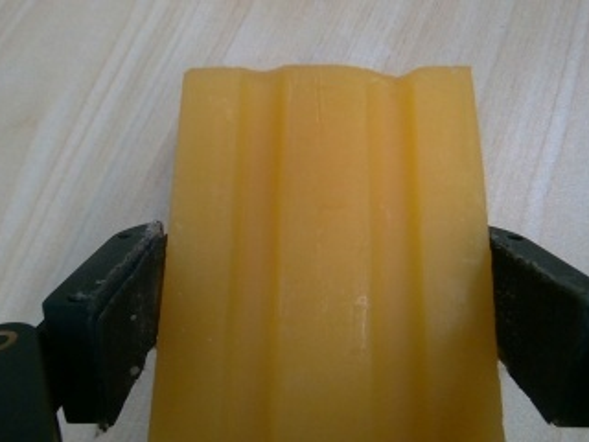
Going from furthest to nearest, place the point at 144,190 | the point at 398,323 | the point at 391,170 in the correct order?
1. the point at 144,190
2. the point at 391,170
3. the point at 398,323

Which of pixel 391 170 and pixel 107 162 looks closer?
pixel 391 170

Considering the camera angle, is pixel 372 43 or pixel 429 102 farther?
pixel 372 43

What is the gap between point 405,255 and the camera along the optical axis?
0.253 ft

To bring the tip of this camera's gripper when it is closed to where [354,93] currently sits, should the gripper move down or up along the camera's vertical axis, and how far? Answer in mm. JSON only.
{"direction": "up", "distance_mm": 39}

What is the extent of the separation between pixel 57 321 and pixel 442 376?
67mm

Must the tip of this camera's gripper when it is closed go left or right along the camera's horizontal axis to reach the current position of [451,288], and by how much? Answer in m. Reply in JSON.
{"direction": "right", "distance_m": 0.025}

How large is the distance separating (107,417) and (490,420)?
0.067 meters

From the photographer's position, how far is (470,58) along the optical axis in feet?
0.434

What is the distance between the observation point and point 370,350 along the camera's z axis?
0.073 meters

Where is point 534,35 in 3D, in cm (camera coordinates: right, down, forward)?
(7.9, -6.1, 13.3)

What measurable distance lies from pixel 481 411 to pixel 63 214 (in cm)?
12.3

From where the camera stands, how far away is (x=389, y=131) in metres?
0.098

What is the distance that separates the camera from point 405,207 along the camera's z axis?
0.081 metres

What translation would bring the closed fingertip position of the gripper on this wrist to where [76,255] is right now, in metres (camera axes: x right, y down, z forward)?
(-0.072, 0.003, 0.006)

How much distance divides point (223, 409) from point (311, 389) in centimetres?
1.7

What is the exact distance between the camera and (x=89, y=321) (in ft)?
0.202

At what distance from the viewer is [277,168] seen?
3.22 inches

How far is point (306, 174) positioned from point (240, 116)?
0.019 metres

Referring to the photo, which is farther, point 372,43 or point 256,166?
point 372,43

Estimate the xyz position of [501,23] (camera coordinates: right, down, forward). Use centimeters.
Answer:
(6.9, -6.6, 13.5)

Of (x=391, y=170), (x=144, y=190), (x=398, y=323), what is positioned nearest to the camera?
(x=398, y=323)

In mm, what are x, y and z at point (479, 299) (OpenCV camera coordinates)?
(35, 15, 77)

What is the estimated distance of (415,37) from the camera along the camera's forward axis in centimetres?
13.4

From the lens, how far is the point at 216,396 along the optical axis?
0.073 meters

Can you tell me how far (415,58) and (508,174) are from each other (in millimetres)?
48

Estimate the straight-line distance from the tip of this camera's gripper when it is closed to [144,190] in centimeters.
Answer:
5.6
